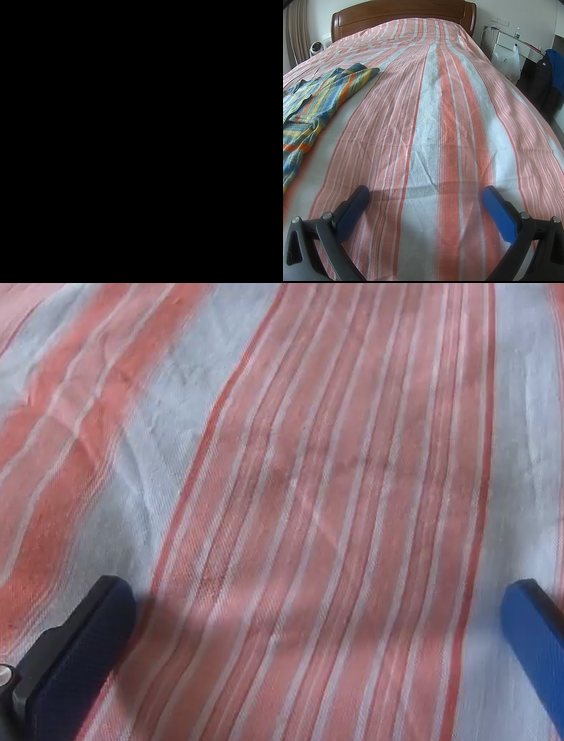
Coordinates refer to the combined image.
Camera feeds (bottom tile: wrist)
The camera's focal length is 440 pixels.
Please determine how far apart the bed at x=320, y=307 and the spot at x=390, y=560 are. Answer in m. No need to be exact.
0.10 metres
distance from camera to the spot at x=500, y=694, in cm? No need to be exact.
8 centimetres
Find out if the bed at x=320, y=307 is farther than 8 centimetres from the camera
yes
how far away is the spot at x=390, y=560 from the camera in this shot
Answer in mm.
102 millimetres
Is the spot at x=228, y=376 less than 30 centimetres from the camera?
yes
